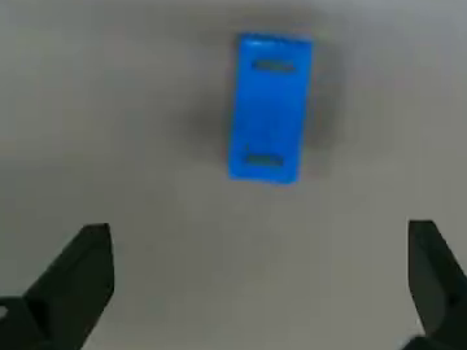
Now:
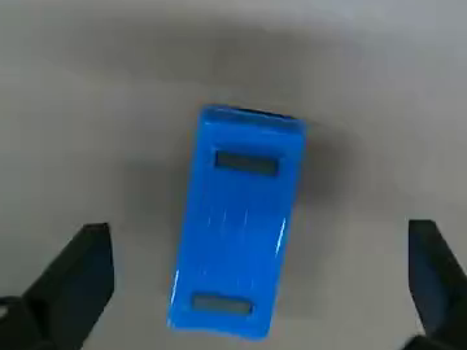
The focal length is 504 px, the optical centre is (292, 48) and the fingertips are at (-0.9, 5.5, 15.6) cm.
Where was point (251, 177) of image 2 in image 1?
[278, 74]
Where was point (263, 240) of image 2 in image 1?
[289, 116]
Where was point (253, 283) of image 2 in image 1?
[283, 144]
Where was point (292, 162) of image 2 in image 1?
[305, 65]
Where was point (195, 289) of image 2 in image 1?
[244, 151]
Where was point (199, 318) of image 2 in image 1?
[247, 169]
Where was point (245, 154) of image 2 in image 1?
[273, 62]
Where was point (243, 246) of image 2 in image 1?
[275, 121]
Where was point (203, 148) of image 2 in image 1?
[244, 59]
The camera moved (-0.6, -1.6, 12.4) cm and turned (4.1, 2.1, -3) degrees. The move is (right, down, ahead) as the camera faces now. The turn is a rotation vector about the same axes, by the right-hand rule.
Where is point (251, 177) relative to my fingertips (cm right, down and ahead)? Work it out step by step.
In image 1: (278, 74)
Lens distortion: small
Corrected for the turn = (278, 74) rotated by (-4.1, -2.1, 3) degrees = (257, 109)
Shift in y = 109 − 177 = -68 px
Pixels from centre = 109 − 48 = 61 px
Depth = (focal length × move down − pixels from centre × move ahead) ÷ shift = (504 × (-1.6) − 61 × 12.4) ÷ (-68) = (-806.4 − 756.4) ÷ (-68) = -1562.8 ÷ (-68) = 23.0 cm
Right of the camera = (x − centre x) × depth ÷ focal length = (251 − 292) × 23.0 ÷ 504 = -1.9 cm
Down from the camera = (y − centre y) × depth ÷ focal length = (177 − 48) × 23.0 ÷ 504 = 5.9 cm
Offset = (right, down, depth) − fingertips = (-1.9, 5.9, 23.0) − (-0.9, 5.5, 15.6) = (-1.0, 0.4, 7.4) cm
Would the fingertips close on that exact spot? no
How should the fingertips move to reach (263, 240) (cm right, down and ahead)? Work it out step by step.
In image 1: (289, 116)
Lens distortion: small
Corrected for the turn = (289, 116) rotated by (-4.1, -2.1, 3) degrees = (266, 152)
Shift in y = 152 − 240 = -88 px
Pixels from centre = 152 − 48 = 104 px
Depth = (focal length × move down − pixels from centre × move ahead) ÷ shift = (504 × (-1.6) − 104 × 12.4) ÷ (-88) = (-806.4 − 1289.6) ÷ (-88) = -2096 ÷ (-88) = 23.8 cm
Right of the camera = (x − centre x) × depth ÷ focal length = (263 − 292) × 23.8 ÷ 504 = -1.4 cm
Down from the camera = (y − centre y) × depth ÷ focal length = (240 − 48) × 23.8 ÷ 504 = 9.1 cm
Offset = (right, down, depth) − fingertips = (-1.4, 9.1, 23.8) − (-0.9, 5.5, 15.6) = (-0.5, 3.6, 8.2) cm
Would the fingertips close on that exact spot? no
